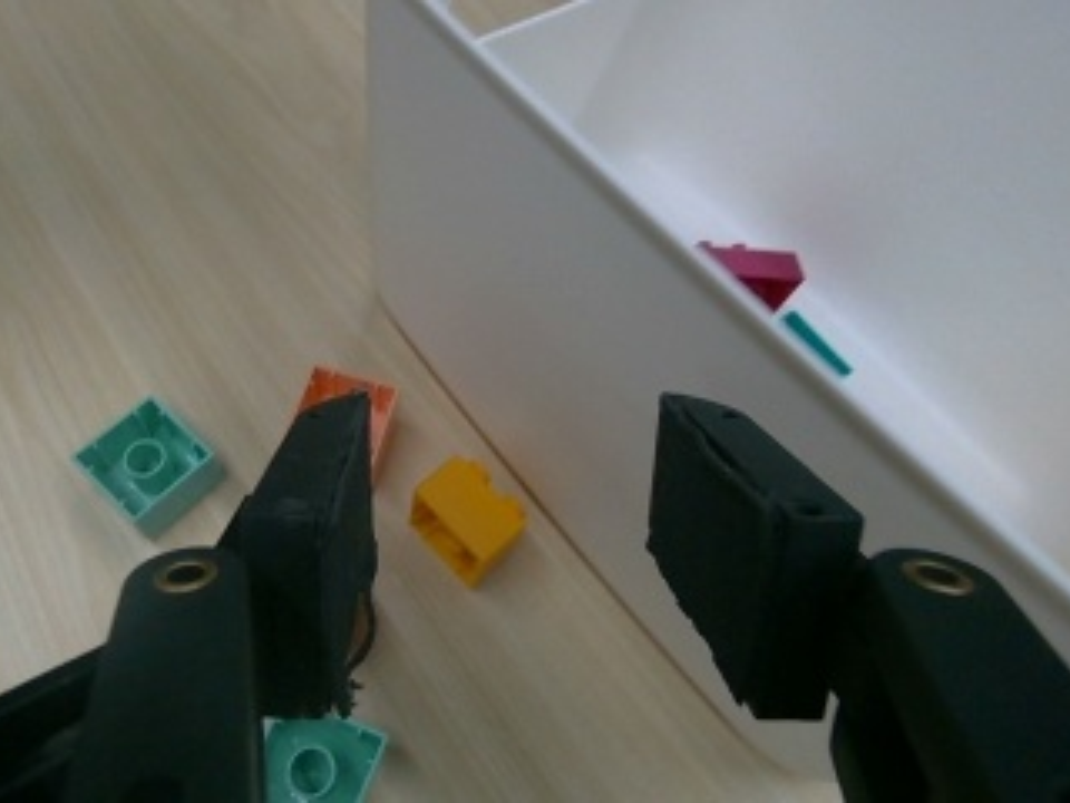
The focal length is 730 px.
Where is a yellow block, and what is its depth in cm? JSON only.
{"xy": [469, 520], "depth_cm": 22.1}
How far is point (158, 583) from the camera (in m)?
0.066
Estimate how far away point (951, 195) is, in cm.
25.5
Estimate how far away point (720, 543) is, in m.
0.079
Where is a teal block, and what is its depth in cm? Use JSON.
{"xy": [148, 463], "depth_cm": 23.8}
